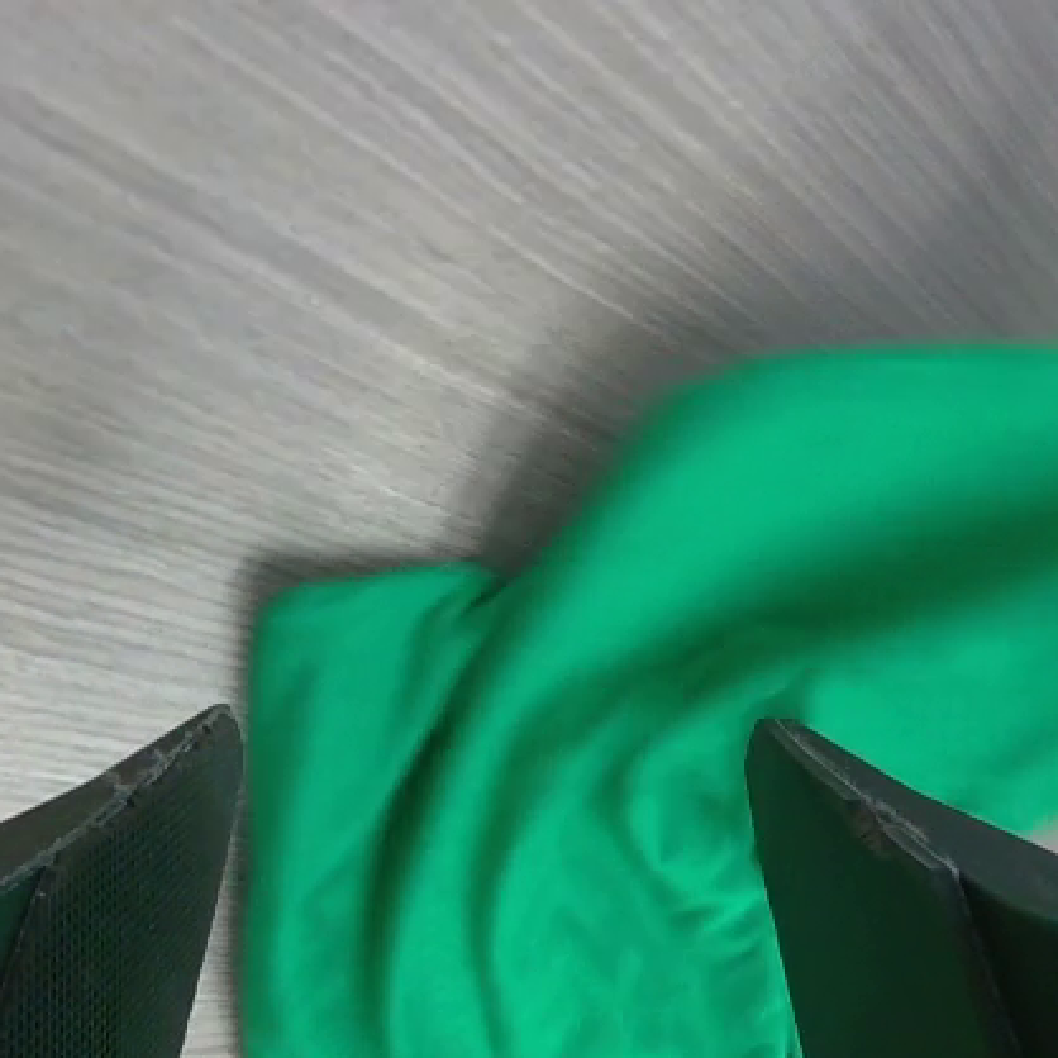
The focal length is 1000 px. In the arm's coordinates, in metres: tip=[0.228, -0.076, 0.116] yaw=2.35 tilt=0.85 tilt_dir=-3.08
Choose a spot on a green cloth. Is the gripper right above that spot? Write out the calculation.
Green cloth: pixel (902, 613)
Spot straight below the gripper: (234, 591)
Offset right in the picture ≈ 0.190 m
Offset up in the picture ≈ -0.025 m
Picture right, in the arm's axes = (cos(yaw), sin(yaw)) = (cos(2.35), sin(2.35)) = (-0.703, 0.711)
Picture up, in the arm's axes = (-sin(yaw), cos(yaw)) = (-0.711, -0.703)
Move = offset right × picture right + offset up × picture up = 0.190 × (-0.703, 0.711) + (-0.025) × (-0.711, -0.703) = (-0.116, 0.153) m
Target = tip + move = (0.228, -0.076) + (-0.116, 0.153) = (0.112, 0.077) m
Distance to move = √((-0.116)² + 0.153²) = 0.192 m
Lined up (within 0.02 m)? 0.192 ≥ 0.02, so no
